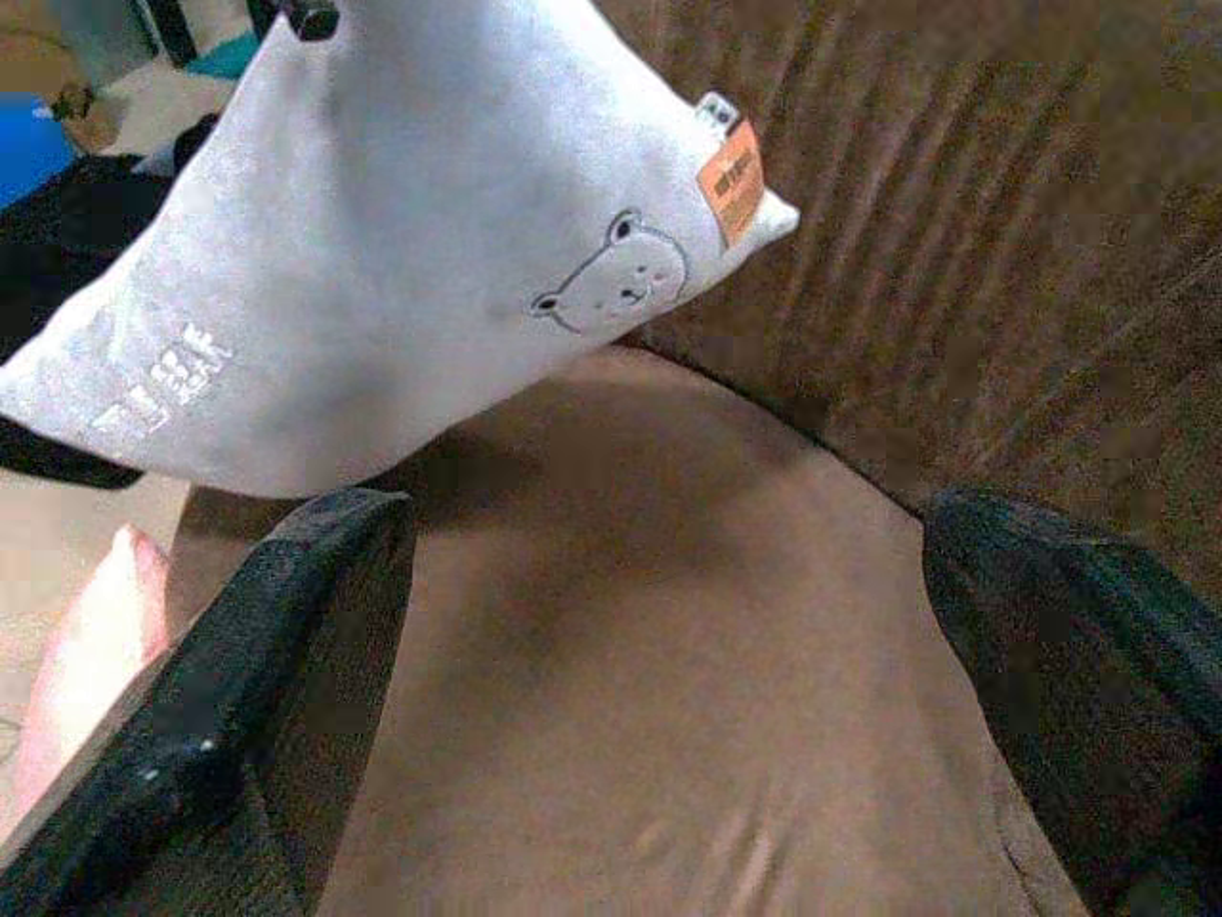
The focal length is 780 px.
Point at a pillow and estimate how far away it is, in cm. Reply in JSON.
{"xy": [434, 201], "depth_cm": 33.7}
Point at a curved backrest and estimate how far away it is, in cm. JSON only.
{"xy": [986, 306], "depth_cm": 50.5}
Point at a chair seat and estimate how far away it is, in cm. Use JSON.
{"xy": [680, 696], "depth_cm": 47.9}
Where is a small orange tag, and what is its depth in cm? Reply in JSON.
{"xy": [732, 176], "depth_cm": 38.4}
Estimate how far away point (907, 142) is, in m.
0.523
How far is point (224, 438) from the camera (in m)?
0.426
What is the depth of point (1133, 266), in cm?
43.9
